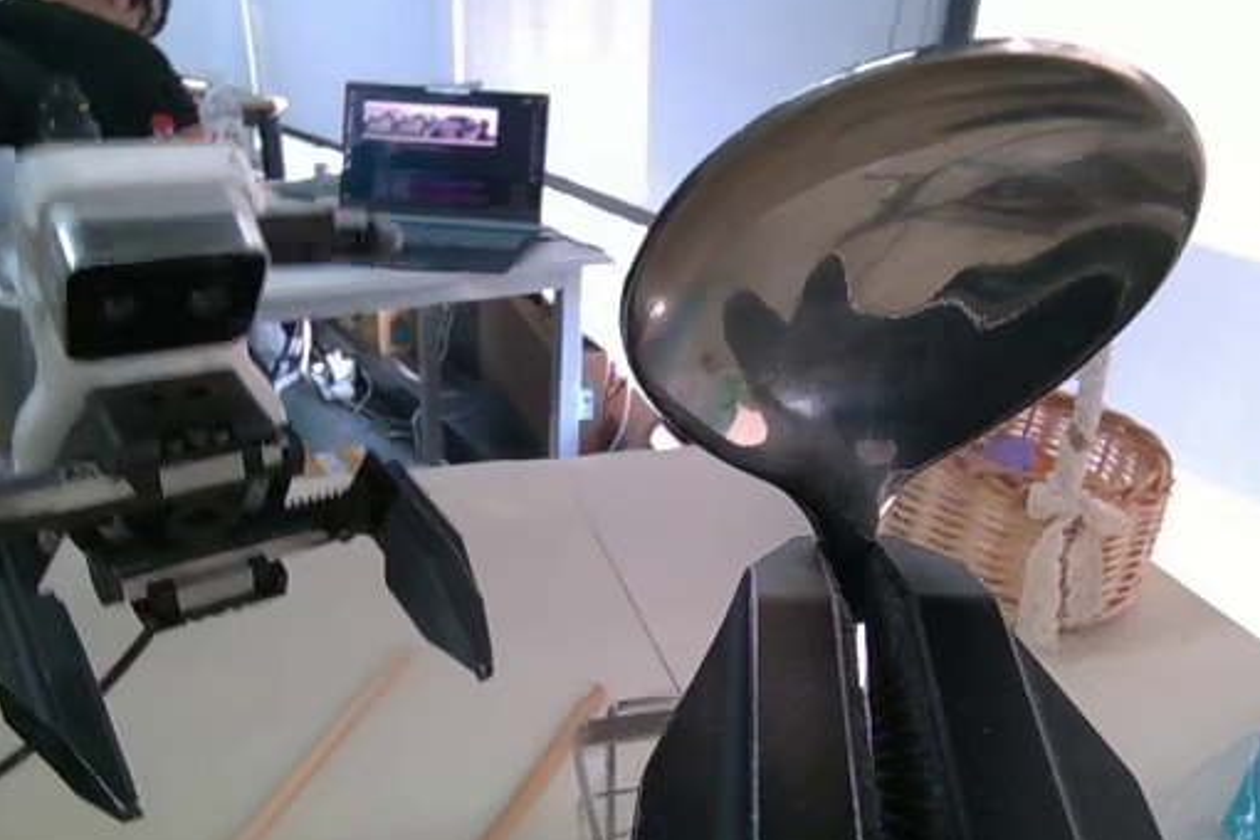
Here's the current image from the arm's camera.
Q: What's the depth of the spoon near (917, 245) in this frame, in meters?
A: Somewhere near 0.100 meters.
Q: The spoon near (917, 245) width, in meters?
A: roughly 0.052 meters
